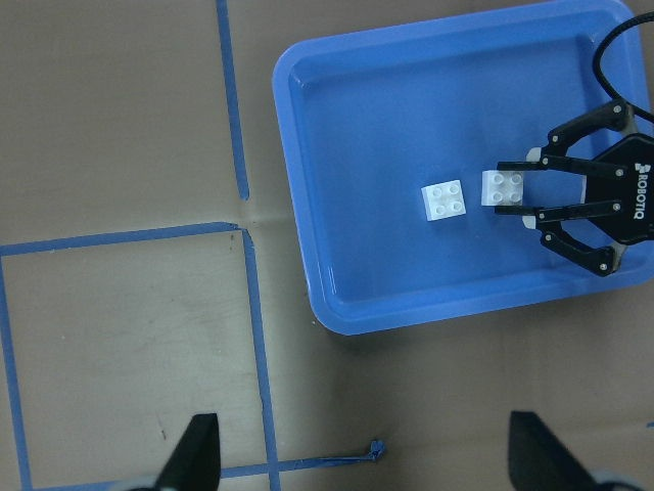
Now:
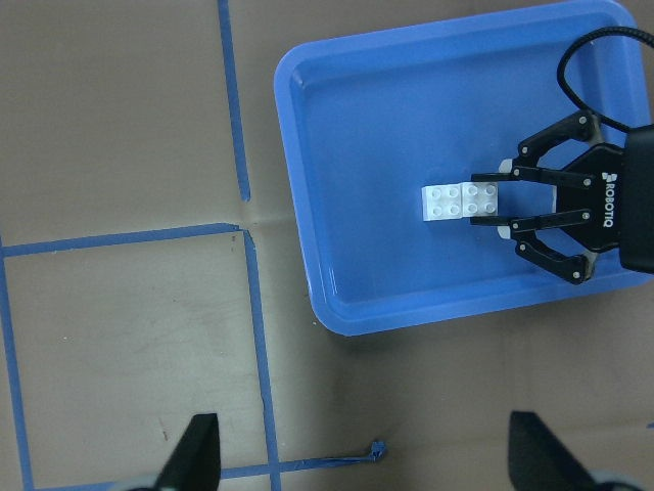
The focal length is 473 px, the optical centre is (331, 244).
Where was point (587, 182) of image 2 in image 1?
moved
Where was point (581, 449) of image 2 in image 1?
[581, 448]
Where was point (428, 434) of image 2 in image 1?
[428, 433]
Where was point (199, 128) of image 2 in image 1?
[198, 126]
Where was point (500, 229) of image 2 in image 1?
moved
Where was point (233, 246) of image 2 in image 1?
[232, 245]
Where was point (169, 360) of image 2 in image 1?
[167, 359]
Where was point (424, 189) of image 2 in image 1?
[424, 189]
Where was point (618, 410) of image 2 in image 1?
[618, 409]
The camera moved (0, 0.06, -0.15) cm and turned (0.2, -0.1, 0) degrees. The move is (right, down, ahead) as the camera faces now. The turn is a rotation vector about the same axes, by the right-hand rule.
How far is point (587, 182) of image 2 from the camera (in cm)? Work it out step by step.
In image 1: it moved, so can't triangulate
Depth by eye ≈ 34.7 cm
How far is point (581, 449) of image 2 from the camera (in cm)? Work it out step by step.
In image 1: (581, 448)
Lens distortion: small
Corrected for the turn = (581, 448) rotated by (-0.2, 0.1, 0) degrees = (582, 450)
Shift in x = 582 - 581 = 1 px, too small to triangulate
Depth by eye ≈ 46.9 cm
